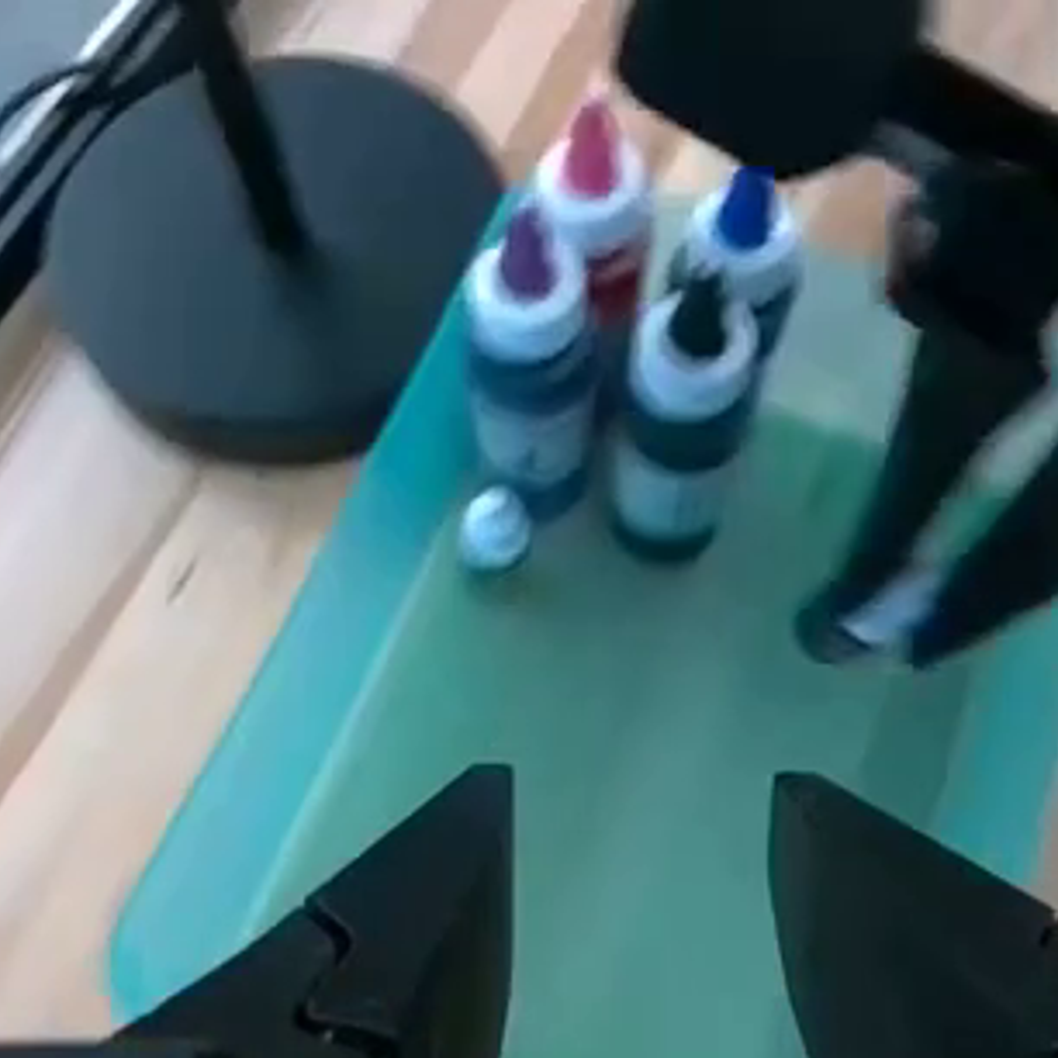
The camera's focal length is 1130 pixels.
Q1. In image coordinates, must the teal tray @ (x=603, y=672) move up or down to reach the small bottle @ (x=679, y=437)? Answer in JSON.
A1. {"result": "up"}

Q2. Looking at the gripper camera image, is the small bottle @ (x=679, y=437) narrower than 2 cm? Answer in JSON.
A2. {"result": false}

